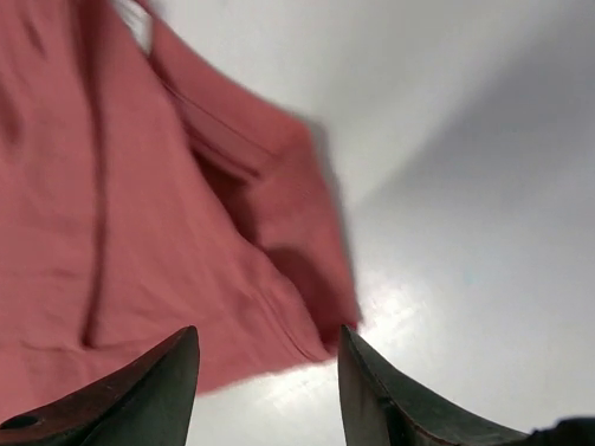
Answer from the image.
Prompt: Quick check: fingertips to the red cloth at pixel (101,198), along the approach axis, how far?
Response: Approx. 10.3 cm

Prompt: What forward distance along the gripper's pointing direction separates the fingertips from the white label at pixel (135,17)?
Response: Approx. 12.9 cm

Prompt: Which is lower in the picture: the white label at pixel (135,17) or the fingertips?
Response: The fingertips

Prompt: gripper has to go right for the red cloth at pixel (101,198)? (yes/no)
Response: No

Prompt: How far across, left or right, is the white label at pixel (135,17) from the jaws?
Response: Left: 5.8 cm

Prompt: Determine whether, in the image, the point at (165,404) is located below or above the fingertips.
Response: Below

